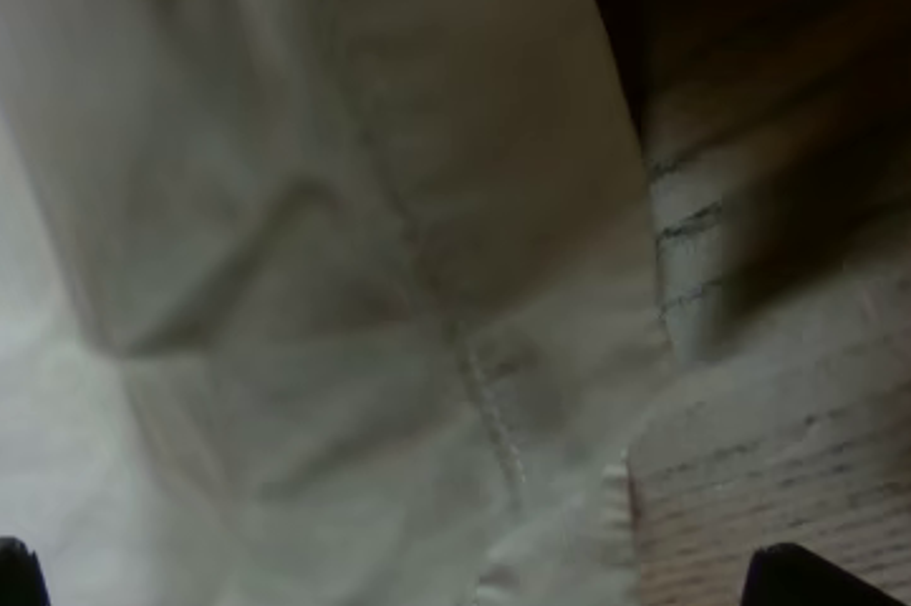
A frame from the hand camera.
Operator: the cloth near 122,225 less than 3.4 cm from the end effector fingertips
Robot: No
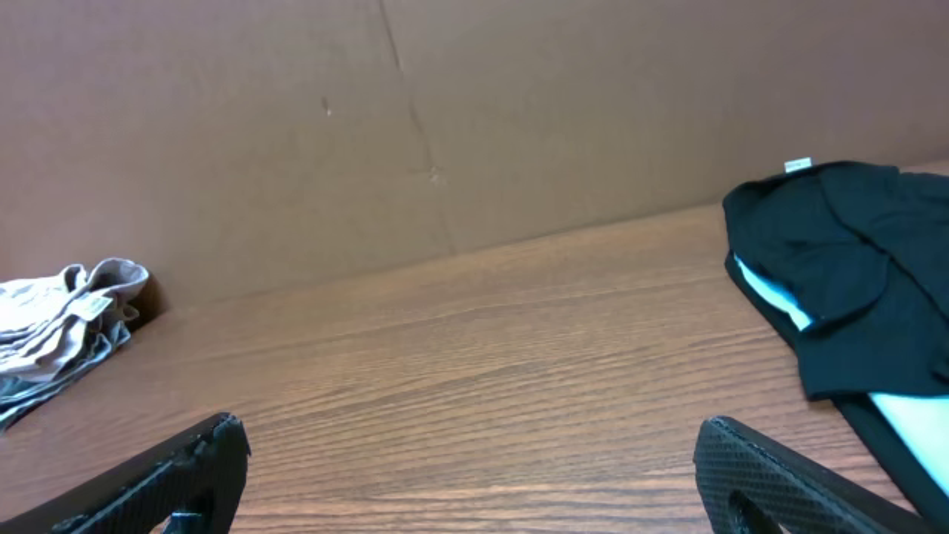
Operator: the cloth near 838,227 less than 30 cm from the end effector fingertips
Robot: No
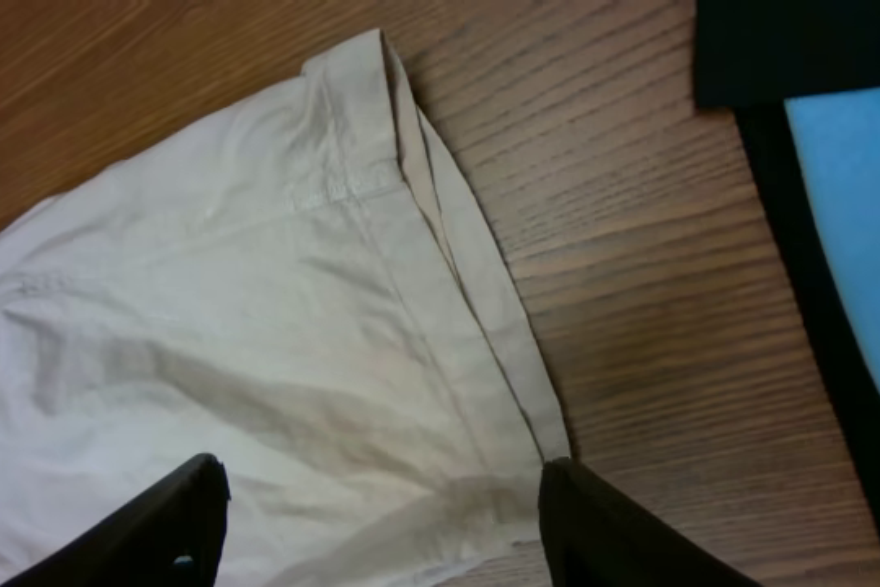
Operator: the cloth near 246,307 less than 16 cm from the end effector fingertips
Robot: No
